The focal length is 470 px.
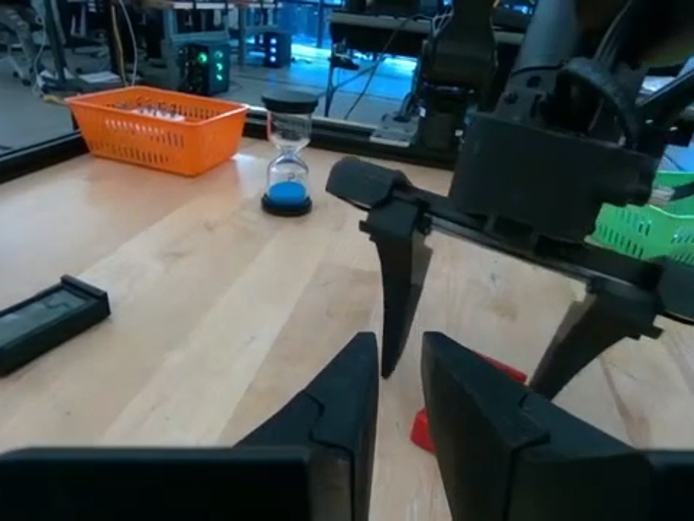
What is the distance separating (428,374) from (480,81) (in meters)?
0.520

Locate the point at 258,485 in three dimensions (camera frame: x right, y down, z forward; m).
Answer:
(-0.007, 0.017, 0.035)

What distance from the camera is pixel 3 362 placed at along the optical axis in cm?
21.7

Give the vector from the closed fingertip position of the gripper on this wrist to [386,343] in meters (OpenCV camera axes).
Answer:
(0.008, 0.021, 0.122)

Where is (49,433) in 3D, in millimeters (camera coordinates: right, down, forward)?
(-124, 72, 194)

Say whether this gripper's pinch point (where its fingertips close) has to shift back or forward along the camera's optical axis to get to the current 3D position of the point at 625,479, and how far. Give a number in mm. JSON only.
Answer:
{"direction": "back", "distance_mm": 72}

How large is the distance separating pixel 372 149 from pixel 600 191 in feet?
1.516

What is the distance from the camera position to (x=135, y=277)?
304mm

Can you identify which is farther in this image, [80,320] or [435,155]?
[435,155]

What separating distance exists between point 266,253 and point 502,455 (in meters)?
0.300

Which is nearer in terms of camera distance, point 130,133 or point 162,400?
point 162,400

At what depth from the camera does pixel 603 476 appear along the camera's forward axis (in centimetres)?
4.0

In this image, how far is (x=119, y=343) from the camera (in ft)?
0.809

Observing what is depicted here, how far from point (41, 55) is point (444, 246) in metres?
4.639

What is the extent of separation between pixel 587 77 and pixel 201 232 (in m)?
0.287

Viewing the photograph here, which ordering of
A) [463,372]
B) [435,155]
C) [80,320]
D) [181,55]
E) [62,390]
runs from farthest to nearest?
1. [181,55]
2. [435,155]
3. [80,320]
4. [62,390]
5. [463,372]

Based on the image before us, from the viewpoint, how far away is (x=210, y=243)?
1.161ft

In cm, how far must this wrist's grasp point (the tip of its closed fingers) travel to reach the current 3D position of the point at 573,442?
5.4

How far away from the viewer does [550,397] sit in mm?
206

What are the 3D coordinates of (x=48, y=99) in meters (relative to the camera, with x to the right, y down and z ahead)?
(-2.222, -1.201, 3.489)

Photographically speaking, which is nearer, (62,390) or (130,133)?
(62,390)

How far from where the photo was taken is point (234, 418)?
0.211 meters

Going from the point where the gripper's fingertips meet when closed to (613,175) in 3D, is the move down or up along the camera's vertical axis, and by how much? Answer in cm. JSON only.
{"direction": "up", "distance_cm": 4.6}

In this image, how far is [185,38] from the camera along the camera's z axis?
4.008 m

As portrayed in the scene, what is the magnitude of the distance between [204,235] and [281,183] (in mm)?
86

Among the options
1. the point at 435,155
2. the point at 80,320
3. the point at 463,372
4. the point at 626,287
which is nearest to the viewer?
the point at 463,372

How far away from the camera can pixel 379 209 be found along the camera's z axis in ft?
0.712
